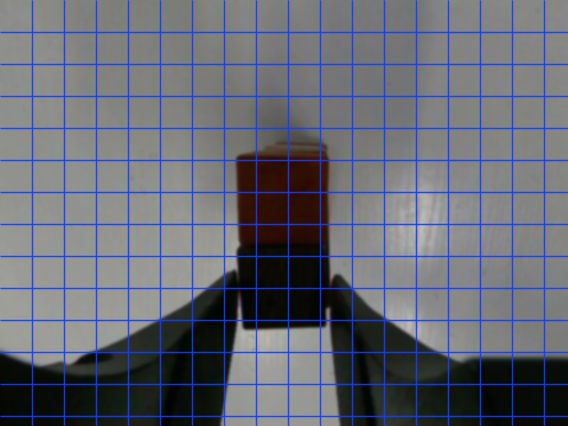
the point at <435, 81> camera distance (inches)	9.4
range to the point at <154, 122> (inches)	9.9
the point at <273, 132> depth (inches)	9.8
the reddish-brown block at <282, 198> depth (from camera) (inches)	5.4
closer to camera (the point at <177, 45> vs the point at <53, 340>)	point at <177, 45>
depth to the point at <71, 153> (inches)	10.2
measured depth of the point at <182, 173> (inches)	10.1
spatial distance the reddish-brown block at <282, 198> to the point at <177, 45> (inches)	6.0
